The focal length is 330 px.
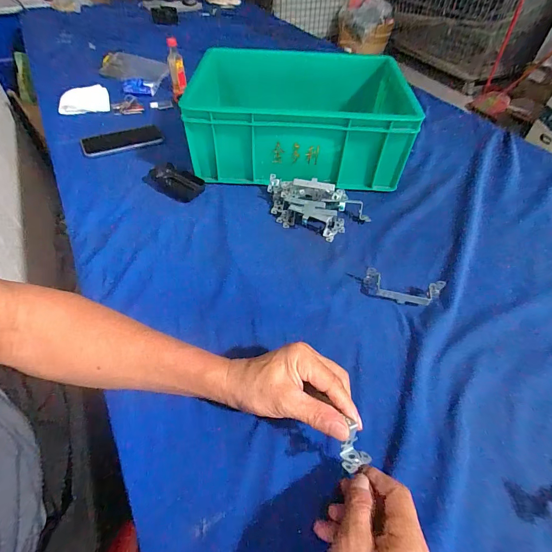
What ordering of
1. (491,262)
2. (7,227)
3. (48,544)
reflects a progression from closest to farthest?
(48,544), (491,262), (7,227)

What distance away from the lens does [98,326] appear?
0.327m

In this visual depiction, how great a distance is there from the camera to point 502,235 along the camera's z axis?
0.555 metres

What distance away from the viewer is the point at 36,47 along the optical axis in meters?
1.120

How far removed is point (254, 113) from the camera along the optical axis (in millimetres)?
525

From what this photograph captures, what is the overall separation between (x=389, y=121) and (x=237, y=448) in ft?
1.714

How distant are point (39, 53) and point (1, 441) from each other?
4.384 feet

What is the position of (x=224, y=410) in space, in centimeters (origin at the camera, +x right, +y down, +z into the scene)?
(-5.6, 14.8, 35.9)

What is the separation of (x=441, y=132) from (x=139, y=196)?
694 millimetres

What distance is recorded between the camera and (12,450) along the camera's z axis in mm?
320

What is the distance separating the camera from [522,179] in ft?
2.190

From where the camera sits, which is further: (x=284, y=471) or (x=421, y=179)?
(x=421, y=179)

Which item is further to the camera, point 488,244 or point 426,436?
point 488,244

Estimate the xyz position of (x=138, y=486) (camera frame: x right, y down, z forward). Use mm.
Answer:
(-133, 204, 317)

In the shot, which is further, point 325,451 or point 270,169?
point 270,169

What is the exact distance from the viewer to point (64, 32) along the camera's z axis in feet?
3.851

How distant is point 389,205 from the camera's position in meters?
0.594

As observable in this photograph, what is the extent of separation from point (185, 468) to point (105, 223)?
15.59 inches

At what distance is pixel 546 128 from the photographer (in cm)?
176.7

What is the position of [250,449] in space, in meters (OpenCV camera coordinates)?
(-0.026, 0.179, 0.338)

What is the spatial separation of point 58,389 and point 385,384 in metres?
0.416

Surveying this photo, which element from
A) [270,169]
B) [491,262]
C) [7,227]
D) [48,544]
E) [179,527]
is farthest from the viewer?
[7,227]

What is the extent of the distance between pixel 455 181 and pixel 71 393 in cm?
75.2
